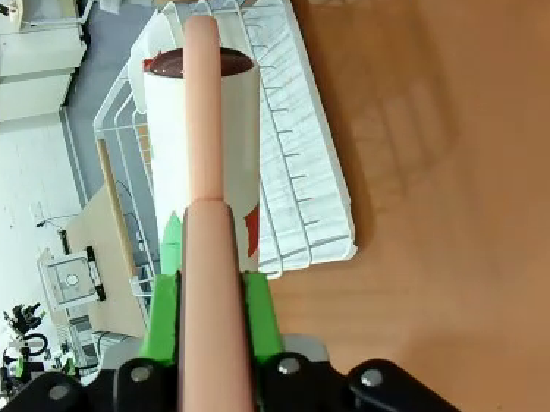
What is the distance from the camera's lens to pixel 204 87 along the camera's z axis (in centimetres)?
15.7

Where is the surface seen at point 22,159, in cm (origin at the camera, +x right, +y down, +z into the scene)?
(-247.6, -44.8, 482.2)

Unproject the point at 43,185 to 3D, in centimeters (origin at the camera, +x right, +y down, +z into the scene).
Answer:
(-227.8, -18.8, 490.6)

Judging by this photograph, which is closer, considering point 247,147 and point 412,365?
point 247,147

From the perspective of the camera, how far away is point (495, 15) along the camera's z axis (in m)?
0.369

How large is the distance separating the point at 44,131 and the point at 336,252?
16.805 ft

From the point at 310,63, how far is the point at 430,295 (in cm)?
27.3

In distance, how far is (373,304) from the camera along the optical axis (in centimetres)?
56.6

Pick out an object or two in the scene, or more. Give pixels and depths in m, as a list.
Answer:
- roller (209, 141): 0.160 m
- table (515, 185): 0.390 m

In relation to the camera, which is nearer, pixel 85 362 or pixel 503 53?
pixel 503 53

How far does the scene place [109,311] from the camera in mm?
2274

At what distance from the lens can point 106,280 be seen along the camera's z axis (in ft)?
7.241

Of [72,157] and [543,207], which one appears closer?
[543,207]

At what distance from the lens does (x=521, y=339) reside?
0.407 meters

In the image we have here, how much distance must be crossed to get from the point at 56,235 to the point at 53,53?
5.894ft

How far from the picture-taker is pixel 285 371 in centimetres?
10.9

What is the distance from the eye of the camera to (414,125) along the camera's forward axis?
469 millimetres

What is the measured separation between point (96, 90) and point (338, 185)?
14.838ft
